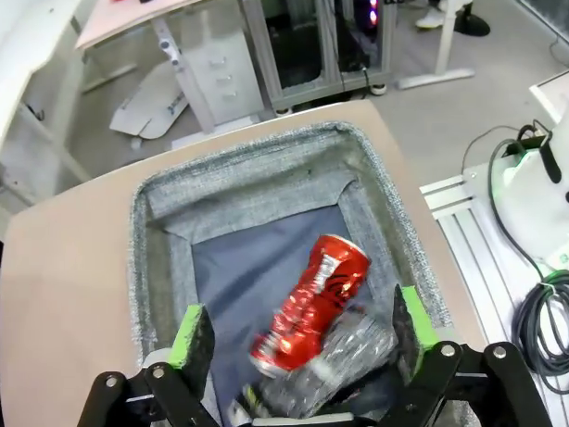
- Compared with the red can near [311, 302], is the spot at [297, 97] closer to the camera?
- no
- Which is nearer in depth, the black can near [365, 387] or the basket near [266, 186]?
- The closer one is the black can.
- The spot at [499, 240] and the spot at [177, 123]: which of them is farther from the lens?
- The spot at [177, 123] is more distant.
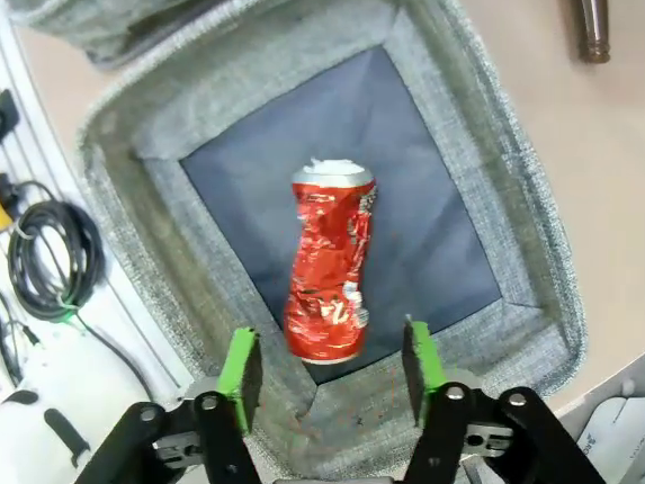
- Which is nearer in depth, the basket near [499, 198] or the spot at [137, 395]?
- The closer one is the basket near [499, 198].
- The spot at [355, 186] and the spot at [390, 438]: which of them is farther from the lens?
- The spot at [390, 438] is more distant.
